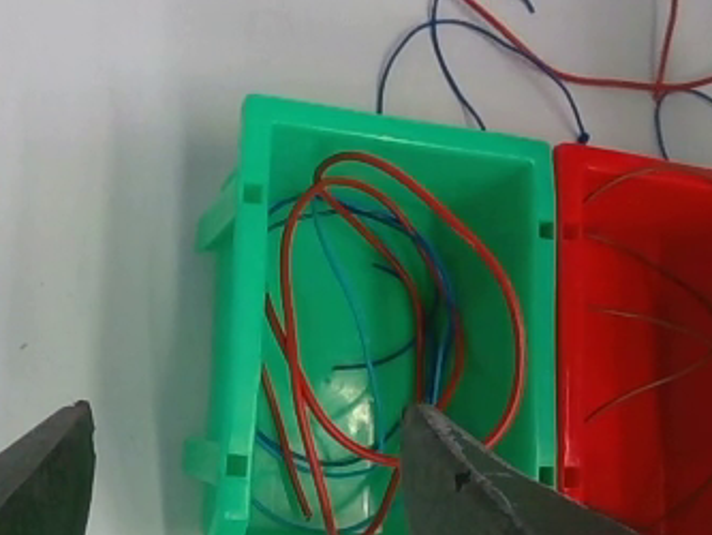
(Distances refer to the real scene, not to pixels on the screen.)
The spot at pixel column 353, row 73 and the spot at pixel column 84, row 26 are 0.121 meters apart.
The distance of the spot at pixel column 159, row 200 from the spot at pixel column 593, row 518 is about 0.278 meters.
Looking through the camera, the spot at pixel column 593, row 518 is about 0.095 meters away.
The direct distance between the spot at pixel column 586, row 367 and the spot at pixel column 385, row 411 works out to 0.102 meters.
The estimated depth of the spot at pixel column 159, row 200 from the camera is 0.345 meters.
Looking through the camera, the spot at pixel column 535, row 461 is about 0.300 meters away.
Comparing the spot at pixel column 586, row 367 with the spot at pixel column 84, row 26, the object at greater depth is the spot at pixel column 586, row 367.
